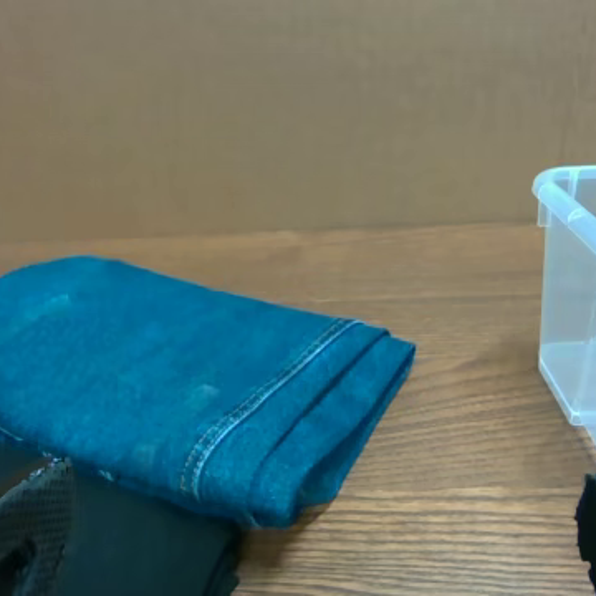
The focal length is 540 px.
what's the forward distance to the blue denim cloth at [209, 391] from the fingertips along the gripper's axis 17.9 cm
How far do I need to slide sideways to line up with the blue denim cloth? left 6.9 cm
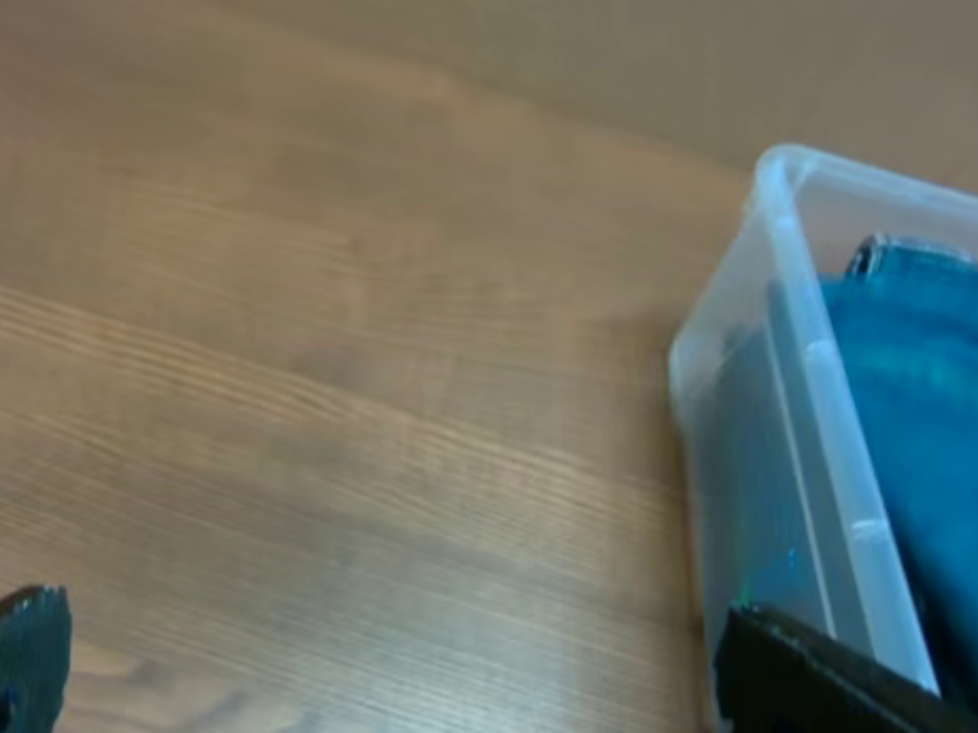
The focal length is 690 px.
what's the forward distance to the blue denim cloth at [957, 330] from the fingertips along the gripper's axis 22.8 cm
How far do I need to slide sideways to line up with the blue denim cloth at [957, 330]? right 26.1 cm
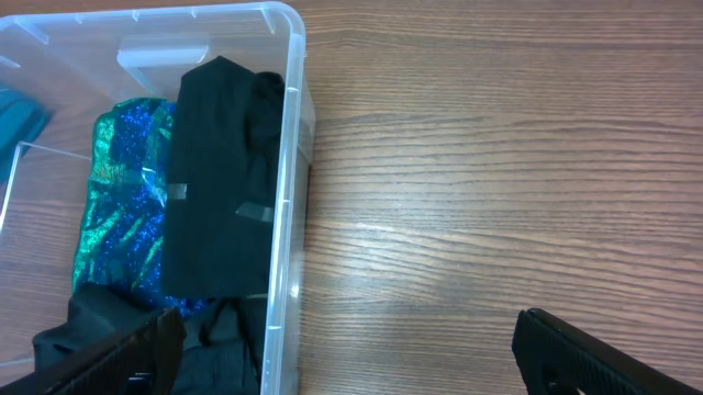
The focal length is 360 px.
what's the forward distance to the black cloth at [225, 135] from the fingertips along the gripper's axis 21.6 cm
How far do I need to slide sideways to line up with the black cloth at [225, 135]? left 10.3 cm
